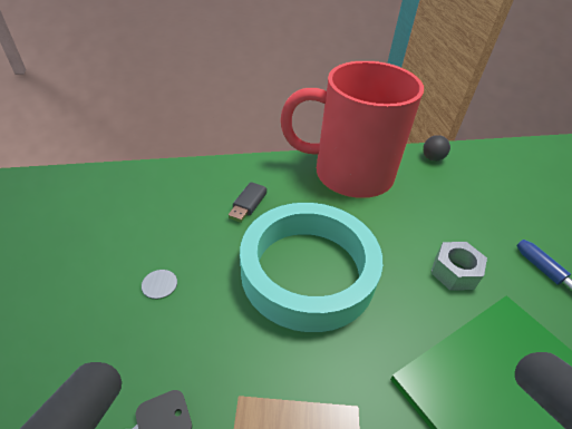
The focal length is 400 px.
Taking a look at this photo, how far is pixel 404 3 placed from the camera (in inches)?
94.96

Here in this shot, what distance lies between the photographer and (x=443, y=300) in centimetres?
28.3

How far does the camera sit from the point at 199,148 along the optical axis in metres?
1.98

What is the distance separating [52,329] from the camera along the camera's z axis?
0.25 metres

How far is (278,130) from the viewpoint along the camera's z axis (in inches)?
83.59

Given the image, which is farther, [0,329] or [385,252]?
[385,252]

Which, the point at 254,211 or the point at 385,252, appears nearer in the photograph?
the point at 385,252

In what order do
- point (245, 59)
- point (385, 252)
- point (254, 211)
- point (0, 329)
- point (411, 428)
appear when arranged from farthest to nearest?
point (245, 59)
point (254, 211)
point (385, 252)
point (0, 329)
point (411, 428)

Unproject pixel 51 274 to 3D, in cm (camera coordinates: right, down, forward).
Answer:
(-16.8, 4.3, 28.1)

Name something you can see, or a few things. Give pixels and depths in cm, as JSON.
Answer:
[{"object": "key", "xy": [148, 427], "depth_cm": 21.0}, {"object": "tile", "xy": [500, 412], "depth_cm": 22.2}, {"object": "plug", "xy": [248, 202], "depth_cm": 33.1}, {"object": "nut", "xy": [462, 259], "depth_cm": 30.3}, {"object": "coin", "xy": [160, 284], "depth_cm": 27.7}]

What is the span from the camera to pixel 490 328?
0.26 metres

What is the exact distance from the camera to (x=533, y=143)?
0.43 meters

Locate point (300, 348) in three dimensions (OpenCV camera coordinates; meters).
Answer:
(0.009, 0.086, 0.251)

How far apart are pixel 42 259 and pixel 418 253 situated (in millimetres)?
285

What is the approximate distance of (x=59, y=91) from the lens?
2299 mm

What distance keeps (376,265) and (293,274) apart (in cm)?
6.0

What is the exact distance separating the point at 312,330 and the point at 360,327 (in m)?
0.03

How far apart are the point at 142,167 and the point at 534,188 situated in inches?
14.56
